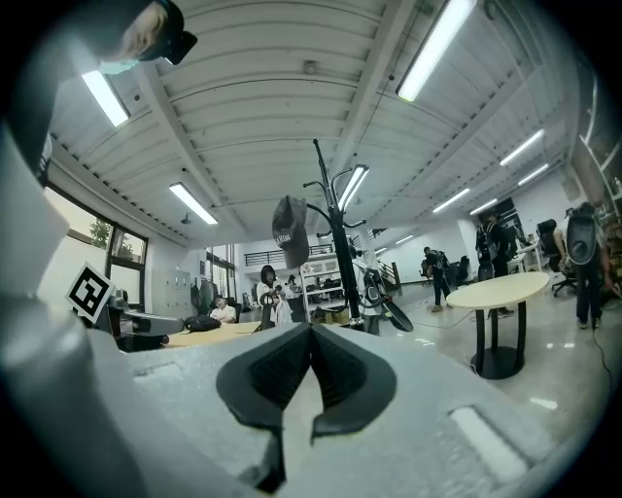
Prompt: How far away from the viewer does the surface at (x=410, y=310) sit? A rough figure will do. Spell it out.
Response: three hundred ten centimetres

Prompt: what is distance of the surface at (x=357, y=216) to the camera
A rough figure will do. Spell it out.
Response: four hundred two centimetres

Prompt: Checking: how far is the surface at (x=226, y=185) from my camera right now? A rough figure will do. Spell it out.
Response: two hundred four centimetres

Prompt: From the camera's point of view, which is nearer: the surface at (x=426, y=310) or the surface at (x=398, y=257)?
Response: the surface at (x=426, y=310)

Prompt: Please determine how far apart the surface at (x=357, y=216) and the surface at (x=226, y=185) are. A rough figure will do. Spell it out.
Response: three hundred thirty centimetres

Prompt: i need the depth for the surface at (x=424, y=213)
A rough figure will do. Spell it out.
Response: four hundred one centimetres

